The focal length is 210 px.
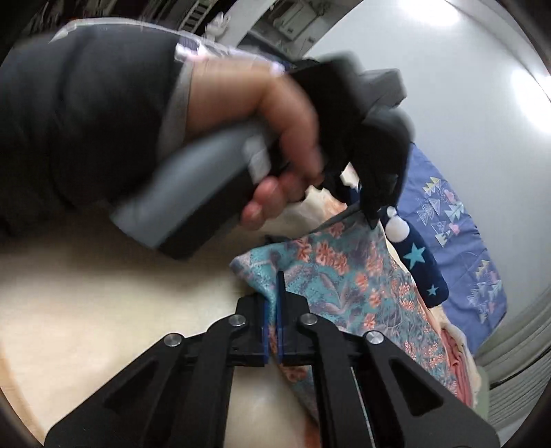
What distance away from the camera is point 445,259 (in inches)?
31.55

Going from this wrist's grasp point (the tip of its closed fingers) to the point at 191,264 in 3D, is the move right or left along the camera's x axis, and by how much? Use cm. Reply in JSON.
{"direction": "left", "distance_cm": 4.9}

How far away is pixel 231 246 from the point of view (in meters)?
0.144

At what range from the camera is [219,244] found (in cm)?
13.8

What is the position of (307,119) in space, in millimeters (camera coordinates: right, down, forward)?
(15, -44, 81)

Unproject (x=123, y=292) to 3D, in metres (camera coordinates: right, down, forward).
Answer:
(-0.072, 0.033, 0.078)

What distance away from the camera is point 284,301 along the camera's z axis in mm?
98

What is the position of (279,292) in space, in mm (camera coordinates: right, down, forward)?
(3, 36, 105)

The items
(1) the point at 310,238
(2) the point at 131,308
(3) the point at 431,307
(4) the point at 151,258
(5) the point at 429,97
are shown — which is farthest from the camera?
(5) the point at 429,97

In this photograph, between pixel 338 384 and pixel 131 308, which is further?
pixel 131 308

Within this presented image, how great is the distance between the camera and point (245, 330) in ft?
0.254

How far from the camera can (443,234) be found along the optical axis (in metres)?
0.825

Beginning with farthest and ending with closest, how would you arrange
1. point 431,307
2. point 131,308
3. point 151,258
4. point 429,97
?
point 429,97 > point 431,307 > point 151,258 > point 131,308

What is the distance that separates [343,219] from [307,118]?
110 mm

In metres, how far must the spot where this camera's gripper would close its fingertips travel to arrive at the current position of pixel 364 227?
0.109

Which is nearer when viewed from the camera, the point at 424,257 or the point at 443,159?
the point at 424,257

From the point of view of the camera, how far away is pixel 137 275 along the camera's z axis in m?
0.089

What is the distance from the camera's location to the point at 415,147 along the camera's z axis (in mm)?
950

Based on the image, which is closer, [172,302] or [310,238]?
[172,302]

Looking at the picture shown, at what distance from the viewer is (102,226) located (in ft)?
0.293

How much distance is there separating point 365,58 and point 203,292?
1.792 metres

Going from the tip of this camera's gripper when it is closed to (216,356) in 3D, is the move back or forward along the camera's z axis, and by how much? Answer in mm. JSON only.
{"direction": "back", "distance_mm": 72}

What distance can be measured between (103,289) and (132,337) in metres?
0.026

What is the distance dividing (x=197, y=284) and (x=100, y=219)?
0.070 meters

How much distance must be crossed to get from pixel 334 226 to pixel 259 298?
0.094 meters

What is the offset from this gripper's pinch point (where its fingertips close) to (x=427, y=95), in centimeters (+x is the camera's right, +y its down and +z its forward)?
(100.4, -86.8, 77.1)

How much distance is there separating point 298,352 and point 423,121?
1448mm
